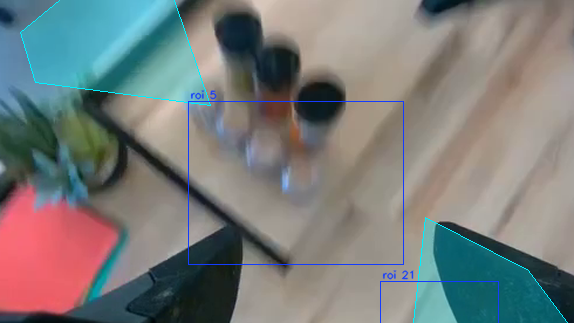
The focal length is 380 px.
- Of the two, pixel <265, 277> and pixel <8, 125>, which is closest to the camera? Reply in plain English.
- When pixel <265, 277> and pixel <8, 125> are compared by distance to the camera, the closer is pixel <8, 125>.
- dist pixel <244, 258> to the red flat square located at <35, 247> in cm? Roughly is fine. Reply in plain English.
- The distance separating pixel <244, 258> and the red flat square located at <35, 247> is roughly 23 centimetres.
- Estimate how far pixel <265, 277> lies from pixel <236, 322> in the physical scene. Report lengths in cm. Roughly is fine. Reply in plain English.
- Pixel <236, 322> and pixel <265, 277> sit about 6 centimetres from each other.
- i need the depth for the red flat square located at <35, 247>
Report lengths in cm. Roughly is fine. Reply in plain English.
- Looking through the camera, the red flat square located at <35, 247> is about 42 centimetres away.
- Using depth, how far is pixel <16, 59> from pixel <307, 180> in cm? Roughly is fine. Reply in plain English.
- Pixel <16, 59> and pixel <307, 180> are 139 centimetres apart.
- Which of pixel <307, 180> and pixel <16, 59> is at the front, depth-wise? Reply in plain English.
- For pixel <307, 180> versus pixel <16, 59>, closer to the camera is pixel <307, 180>.
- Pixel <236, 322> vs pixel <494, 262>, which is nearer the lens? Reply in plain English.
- In the depth comparison of pixel <236, 322> and pixel <494, 262>, the closer one is pixel <494, 262>.
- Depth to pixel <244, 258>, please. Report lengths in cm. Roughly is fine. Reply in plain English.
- The image puts pixel <244, 258> at a depth of 45 centimetres.
